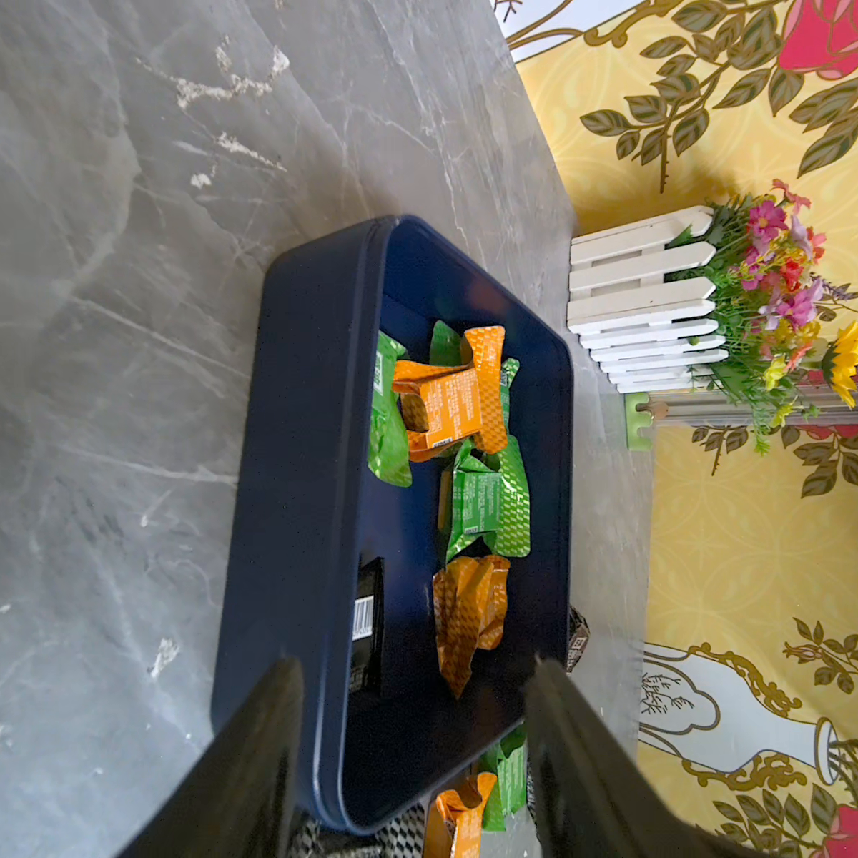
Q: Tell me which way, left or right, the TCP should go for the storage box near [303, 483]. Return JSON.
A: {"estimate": "left"}
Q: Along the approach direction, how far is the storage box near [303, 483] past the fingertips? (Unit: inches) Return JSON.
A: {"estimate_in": 2.7}
